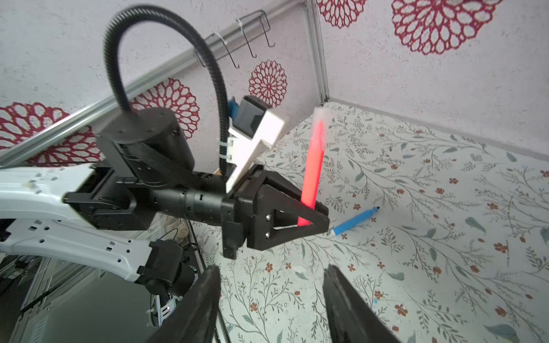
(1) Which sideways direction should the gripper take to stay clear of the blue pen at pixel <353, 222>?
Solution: Left.
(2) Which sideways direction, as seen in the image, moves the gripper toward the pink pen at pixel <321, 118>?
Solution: Right.
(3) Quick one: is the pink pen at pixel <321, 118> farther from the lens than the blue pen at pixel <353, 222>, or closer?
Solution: Closer.
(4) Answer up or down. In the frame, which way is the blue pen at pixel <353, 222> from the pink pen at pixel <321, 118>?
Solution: Down.
